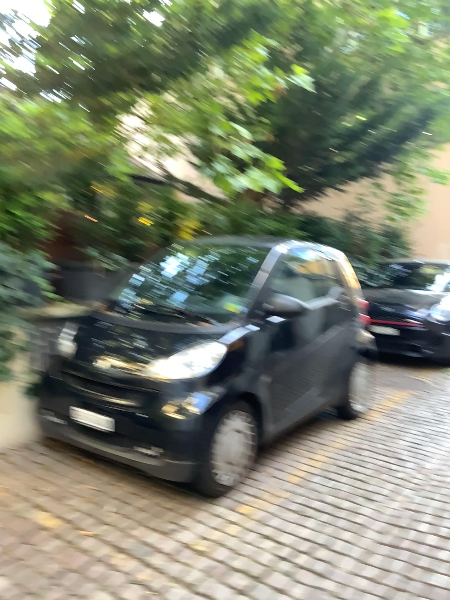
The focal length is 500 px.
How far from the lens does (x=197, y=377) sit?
8.89ft

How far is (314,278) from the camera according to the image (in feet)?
13.6

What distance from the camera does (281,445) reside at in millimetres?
3566

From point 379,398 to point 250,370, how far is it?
2021 mm

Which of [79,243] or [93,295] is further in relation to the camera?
[79,243]

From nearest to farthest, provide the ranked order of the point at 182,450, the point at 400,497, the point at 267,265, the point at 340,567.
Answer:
1. the point at 340,567
2. the point at 182,450
3. the point at 400,497
4. the point at 267,265

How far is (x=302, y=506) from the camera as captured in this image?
271 centimetres

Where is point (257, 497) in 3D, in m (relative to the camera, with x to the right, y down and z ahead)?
(0.19, 1.14, 2.79)

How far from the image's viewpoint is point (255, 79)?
15.1 feet

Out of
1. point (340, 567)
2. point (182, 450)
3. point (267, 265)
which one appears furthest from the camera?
point (267, 265)

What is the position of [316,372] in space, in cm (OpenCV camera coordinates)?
(73, 62, 392)

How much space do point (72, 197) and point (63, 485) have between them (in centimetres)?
229

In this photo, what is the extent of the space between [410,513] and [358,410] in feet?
5.61

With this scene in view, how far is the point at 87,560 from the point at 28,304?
79.3 inches

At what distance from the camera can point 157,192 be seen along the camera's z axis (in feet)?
16.1

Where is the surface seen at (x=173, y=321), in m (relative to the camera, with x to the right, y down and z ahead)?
(-0.30, 0.17, 2.99)

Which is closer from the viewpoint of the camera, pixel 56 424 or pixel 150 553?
pixel 150 553

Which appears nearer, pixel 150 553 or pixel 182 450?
pixel 150 553

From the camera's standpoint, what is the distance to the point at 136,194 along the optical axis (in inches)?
183

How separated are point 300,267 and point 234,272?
2.25ft

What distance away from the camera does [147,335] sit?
2895 mm

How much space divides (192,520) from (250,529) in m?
0.30

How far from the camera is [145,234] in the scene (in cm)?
488
